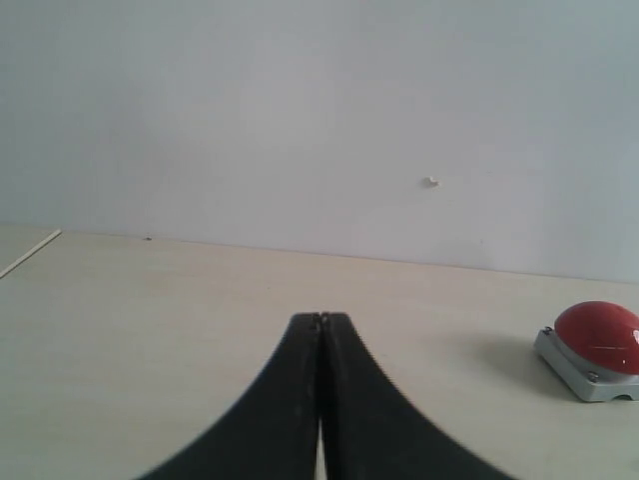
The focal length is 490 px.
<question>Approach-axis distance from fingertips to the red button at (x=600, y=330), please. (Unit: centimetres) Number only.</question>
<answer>29.5</answer>
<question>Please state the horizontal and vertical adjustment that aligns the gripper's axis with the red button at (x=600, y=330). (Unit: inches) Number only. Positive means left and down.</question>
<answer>[-10.3, 7.4]</answer>
